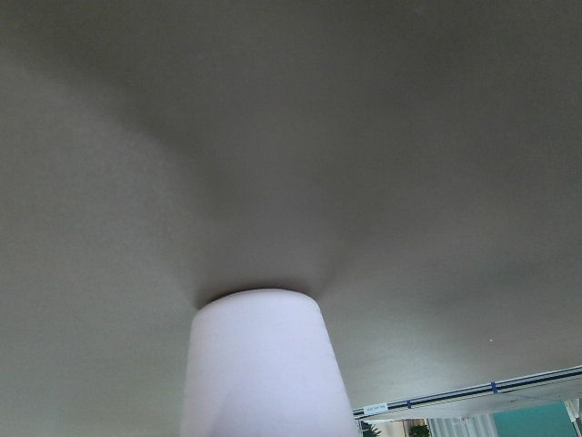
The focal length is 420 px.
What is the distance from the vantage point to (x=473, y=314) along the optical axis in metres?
0.26

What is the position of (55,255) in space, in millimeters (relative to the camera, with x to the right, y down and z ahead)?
(-76, 11, 136)

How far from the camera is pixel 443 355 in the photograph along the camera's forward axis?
1.193ft

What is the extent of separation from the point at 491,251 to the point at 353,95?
0.12m

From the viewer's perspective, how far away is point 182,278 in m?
0.16

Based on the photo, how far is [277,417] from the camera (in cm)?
13.8

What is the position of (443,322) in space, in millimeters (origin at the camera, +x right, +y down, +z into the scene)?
(97, 65, 269)

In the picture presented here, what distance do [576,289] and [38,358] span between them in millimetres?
305

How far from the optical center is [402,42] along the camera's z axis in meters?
0.08

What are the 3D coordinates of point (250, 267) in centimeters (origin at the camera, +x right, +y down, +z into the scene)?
(-1.5, 1.8, 16.1)

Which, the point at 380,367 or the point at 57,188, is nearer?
the point at 57,188

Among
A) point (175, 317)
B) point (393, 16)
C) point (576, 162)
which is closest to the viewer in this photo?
point (393, 16)

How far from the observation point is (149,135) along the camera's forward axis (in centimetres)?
9.4

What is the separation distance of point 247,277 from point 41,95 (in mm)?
104

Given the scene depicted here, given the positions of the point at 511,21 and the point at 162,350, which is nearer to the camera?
the point at 511,21

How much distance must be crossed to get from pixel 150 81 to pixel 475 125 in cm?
7.6

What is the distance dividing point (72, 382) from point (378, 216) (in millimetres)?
268

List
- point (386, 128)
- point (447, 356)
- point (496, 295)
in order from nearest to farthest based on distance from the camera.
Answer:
point (386, 128) → point (496, 295) → point (447, 356)

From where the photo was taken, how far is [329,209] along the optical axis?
0.431ft

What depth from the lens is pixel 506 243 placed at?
0.17 meters

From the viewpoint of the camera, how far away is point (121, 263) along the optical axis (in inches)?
5.78

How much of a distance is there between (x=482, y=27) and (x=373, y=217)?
0.07 m

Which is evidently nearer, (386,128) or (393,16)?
(393,16)
